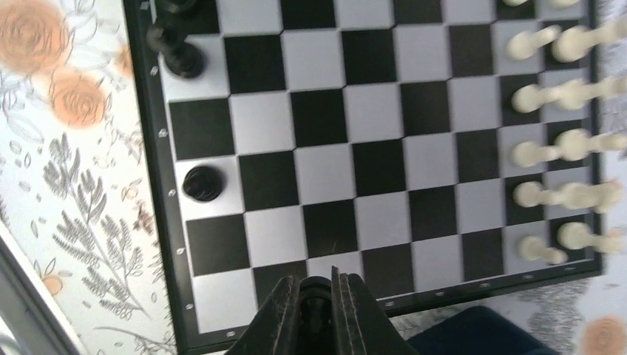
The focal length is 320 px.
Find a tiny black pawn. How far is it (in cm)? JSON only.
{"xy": [203, 183], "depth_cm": 16.3}
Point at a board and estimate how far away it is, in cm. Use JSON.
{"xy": [356, 126], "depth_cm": 18.2}
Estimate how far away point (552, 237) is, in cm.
21.0
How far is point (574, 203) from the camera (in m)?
0.200
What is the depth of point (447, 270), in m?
0.199
